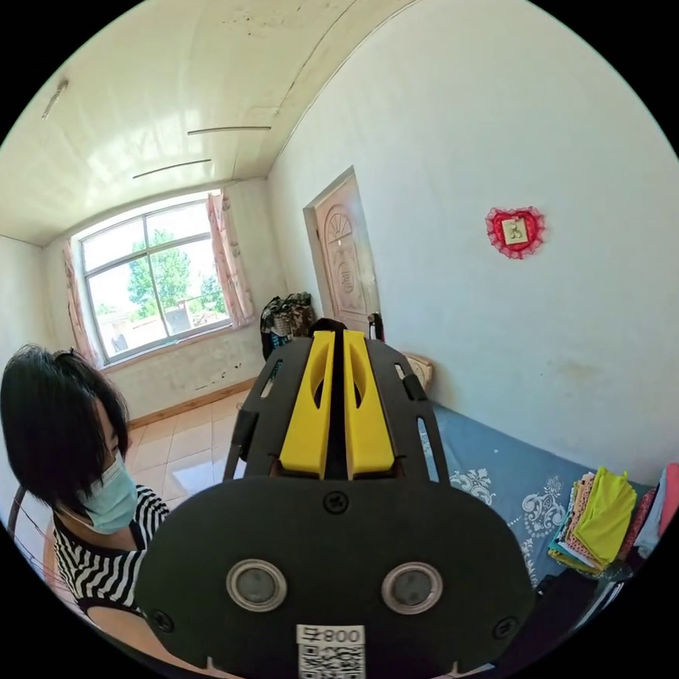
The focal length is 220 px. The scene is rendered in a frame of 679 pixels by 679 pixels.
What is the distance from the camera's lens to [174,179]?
5.773ft

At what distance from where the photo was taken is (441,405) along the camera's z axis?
1.348m

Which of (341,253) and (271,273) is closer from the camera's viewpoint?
(341,253)

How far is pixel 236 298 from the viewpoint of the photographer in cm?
276.7

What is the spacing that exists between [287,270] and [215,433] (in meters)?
2.398

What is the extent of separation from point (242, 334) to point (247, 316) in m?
0.293

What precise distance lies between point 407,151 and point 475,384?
1410 mm

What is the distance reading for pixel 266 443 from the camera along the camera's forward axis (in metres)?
0.063

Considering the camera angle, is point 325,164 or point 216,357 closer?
point 325,164

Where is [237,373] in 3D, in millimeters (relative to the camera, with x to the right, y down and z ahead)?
(-1540, 517, 3049)

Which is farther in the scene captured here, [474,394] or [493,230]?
[474,394]

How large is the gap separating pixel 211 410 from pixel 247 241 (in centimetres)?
249.7

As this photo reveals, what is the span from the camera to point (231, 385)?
9.943ft

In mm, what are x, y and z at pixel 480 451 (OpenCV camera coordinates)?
(748, 593, 917)

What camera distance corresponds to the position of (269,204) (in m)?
2.770

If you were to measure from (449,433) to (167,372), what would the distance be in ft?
11.281

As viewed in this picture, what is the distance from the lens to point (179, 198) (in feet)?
6.926

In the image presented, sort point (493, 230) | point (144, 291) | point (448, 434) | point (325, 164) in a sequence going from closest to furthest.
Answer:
point (493, 230) < point (448, 434) < point (325, 164) < point (144, 291)

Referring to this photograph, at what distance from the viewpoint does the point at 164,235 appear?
2235 mm

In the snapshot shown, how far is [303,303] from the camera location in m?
2.581

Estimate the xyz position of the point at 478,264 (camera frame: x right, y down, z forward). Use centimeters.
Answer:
(68.4, -36.5, 89.8)

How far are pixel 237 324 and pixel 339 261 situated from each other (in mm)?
1725

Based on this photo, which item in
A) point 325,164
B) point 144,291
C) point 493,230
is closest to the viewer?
point 493,230
